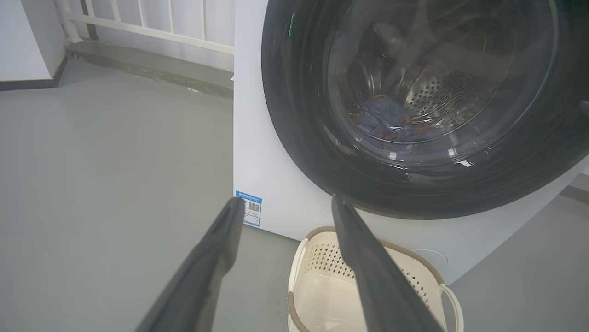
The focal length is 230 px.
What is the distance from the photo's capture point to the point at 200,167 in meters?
0.804

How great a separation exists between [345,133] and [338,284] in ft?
1.232

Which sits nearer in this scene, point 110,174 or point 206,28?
point 110,174

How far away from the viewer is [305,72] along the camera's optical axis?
0.336m

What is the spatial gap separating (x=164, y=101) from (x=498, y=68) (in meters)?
1.321

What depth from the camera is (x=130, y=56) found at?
1308 mm

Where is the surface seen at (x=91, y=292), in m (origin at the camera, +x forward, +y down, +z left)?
(0.440, 0.232, 0.415)

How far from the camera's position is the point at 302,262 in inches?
18.13

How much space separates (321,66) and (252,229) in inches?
17.80

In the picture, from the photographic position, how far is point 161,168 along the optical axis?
0.766m

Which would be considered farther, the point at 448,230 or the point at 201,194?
the point at 201,194

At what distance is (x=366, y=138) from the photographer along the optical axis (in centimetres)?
40.8

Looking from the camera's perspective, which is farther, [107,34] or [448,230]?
[107,34]

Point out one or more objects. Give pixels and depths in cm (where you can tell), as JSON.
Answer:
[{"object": "washing machine door", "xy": [299, 115], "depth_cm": 36.7}, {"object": "clothes", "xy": [382, 121]}]

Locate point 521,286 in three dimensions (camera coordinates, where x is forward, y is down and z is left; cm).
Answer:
(62.8, 31.5, -66.4)

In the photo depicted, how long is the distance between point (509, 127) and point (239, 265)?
23.08 inches

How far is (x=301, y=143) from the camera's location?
0.390 meters

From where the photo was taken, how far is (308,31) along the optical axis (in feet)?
0.997
